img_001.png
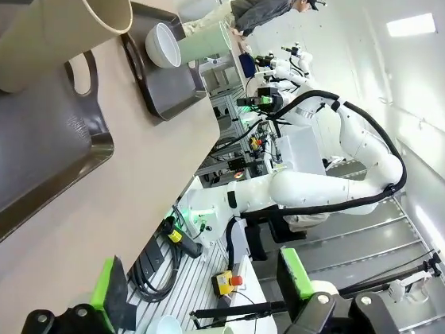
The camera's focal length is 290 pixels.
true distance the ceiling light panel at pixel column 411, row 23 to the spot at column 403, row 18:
22 centimetres.
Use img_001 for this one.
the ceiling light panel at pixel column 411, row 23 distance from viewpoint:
247 centimetres.
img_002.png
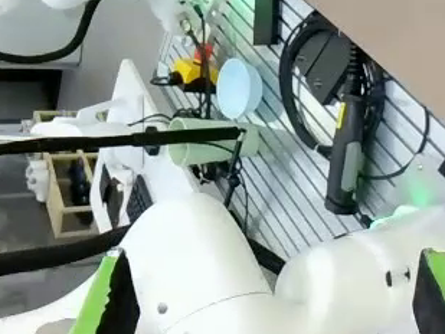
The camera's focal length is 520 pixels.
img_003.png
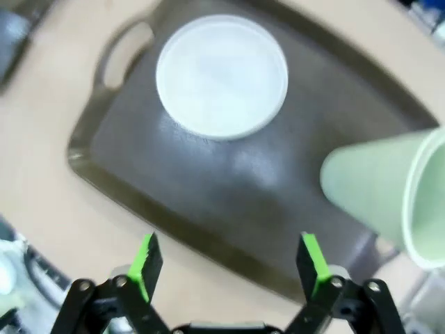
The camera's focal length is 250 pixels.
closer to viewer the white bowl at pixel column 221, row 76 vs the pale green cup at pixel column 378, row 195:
The pale green cup.
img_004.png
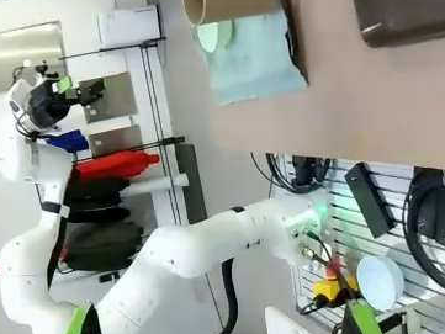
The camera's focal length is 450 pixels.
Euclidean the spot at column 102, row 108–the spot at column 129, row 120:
28 centimetres.
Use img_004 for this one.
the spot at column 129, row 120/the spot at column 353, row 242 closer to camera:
The spot at column 353, row 242.
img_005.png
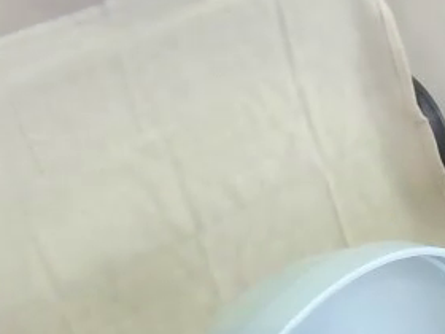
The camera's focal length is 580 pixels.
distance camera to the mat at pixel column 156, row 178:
39 centimetres.
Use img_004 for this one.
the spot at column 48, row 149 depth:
97 centimetres.
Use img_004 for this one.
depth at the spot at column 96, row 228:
409 centimetres.
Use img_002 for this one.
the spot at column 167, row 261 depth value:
44 centimetres.
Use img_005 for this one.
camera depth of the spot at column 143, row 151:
39 centimetres.
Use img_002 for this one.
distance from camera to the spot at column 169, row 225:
45 centimetres.
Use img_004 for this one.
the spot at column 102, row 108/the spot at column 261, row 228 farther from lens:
The spot at column 102, row 108.
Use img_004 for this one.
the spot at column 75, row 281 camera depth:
412 centimetres.
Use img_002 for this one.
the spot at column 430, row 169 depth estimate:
65 centimetres.
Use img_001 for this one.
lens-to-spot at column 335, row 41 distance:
490 centimetres.
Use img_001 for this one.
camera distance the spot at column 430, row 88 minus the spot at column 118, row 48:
210 centimetres.
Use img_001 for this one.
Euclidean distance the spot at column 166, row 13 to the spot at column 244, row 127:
169 centimetres.
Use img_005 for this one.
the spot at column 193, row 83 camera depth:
41 centimetres.
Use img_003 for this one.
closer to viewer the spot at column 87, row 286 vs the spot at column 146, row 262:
The spot at column 87, row 286.
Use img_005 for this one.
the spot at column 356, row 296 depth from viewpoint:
15 centimetres.
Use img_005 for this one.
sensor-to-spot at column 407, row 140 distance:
44 centimetres.
